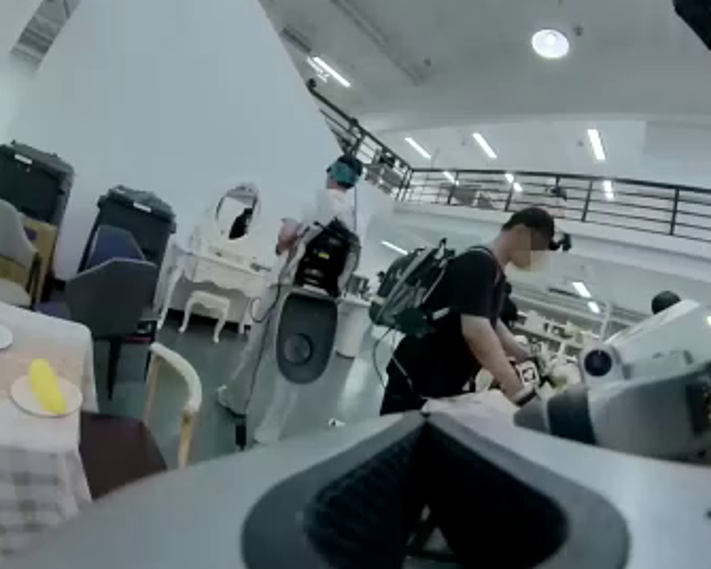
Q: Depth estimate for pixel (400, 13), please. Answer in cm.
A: 481 cm
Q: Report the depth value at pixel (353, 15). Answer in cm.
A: 523 cm
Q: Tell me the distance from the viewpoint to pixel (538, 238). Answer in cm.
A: 137 cm
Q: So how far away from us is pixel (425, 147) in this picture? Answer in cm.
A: 775 cm
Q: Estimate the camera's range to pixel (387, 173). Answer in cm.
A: 639 cm
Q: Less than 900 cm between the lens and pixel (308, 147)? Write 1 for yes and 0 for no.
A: 1
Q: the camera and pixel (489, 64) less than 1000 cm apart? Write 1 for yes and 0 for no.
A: 1
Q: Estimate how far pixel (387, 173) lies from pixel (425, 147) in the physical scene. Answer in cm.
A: 218 cm
